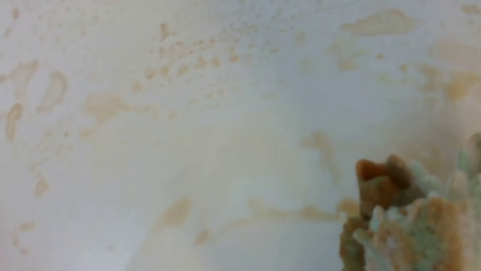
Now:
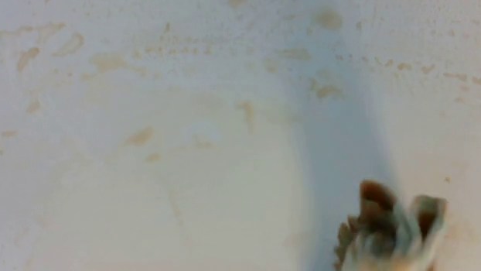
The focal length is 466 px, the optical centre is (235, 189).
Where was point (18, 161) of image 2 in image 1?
[65, 247]
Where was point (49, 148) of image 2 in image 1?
[94, 226]
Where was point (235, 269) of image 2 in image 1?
out of view
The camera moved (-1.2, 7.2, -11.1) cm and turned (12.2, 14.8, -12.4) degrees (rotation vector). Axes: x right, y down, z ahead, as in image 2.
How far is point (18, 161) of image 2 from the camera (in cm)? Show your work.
In image 1: (65, 247)
Lens distortion: small
With the camera's turn undone = (65, 247) rotated by (-12.2, -14.8, 12.4) degrees = (-124, 308)
Disparity in y = 308 − 161 = 147 px
Pixels from centre = 308 − 189 = 119 px
Depth = (focal length × move down − pixels from centre × move ahead) ÷ disparity = (466 × 7.2 − 119 × (-11.1)) ÷ 147 = (3355.2 − (-1320.9)) ÷ 147 = 4676.1 ÷ 147 = 31.8 cm
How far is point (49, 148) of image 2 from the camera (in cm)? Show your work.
In image 1: (94, 226)
Lens distortion: small
With the camera's turn undone = (94, 226) rotated by (-12.2, -14.8, 12.4) degrees = (-77, 289)
Disparity in y = 289 − 148 = 141 px
Pixels from centre = 289 − 189 = 100 px
Depth = (focal length × move down − pixels from centre × move ahead) ÷ disparity = (466 × 7.2 − 100 × (-11.1)) ÷ 141 = (3355.2 − (-1110)) ÷ 141 = 4465.2 ÷ 141 = 31.7 cm
